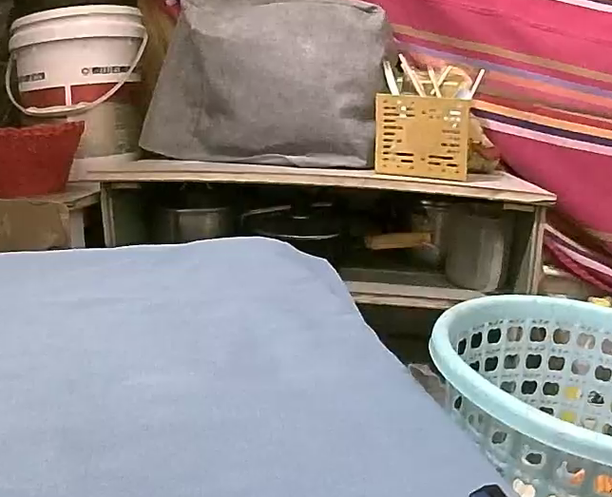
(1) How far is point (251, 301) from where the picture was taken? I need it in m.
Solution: roughly 0.499 m
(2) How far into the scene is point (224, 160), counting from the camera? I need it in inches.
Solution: roughly 43.7 in
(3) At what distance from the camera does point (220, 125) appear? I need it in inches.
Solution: roughly 42.9 in
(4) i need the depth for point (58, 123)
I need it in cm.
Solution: roughly 111.8 cm
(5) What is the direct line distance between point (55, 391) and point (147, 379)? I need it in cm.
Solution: roughly 5.9 cm
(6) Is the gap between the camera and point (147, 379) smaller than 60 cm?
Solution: yes
